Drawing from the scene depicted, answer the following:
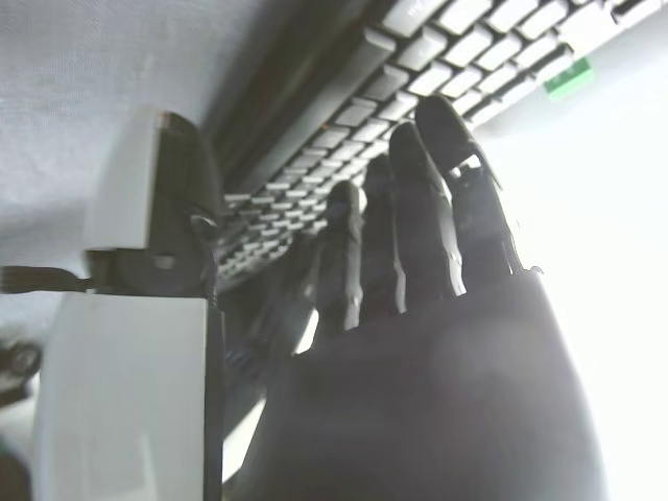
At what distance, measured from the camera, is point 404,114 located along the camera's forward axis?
0.162m
